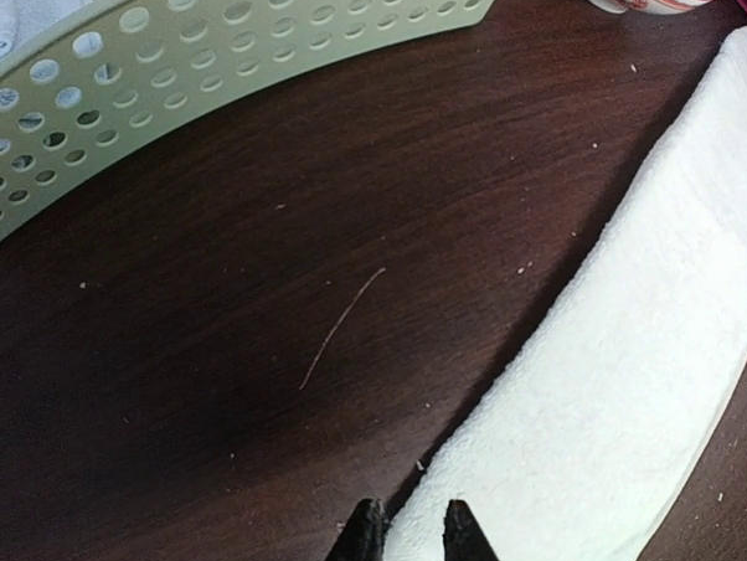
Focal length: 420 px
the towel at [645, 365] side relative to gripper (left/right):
Right
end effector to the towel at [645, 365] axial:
3.4 inches
